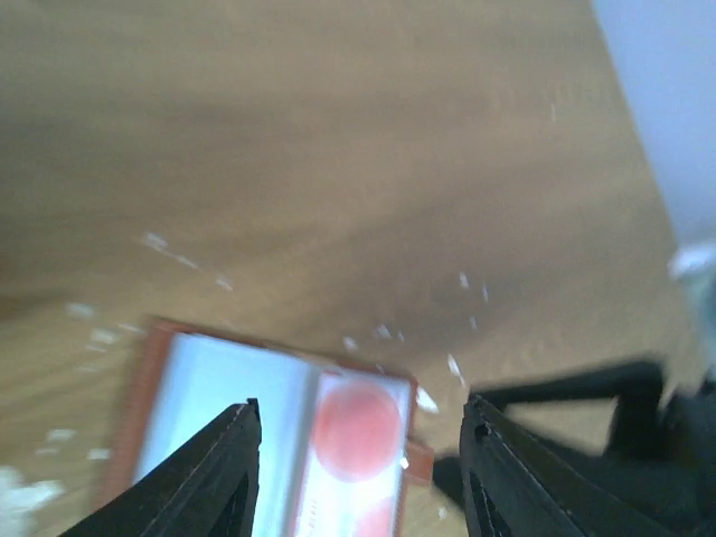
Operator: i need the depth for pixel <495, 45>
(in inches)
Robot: roughly 15.5 inches
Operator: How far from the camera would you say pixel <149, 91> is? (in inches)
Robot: roughly 9.0 inches
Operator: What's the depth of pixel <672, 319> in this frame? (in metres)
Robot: roughly 0.461 metres
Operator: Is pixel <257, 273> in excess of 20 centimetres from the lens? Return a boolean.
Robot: true
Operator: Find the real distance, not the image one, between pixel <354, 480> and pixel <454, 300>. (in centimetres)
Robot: roughly 13.7 centimetres
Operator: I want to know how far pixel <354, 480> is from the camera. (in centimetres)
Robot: roughly 23.5 centimetres
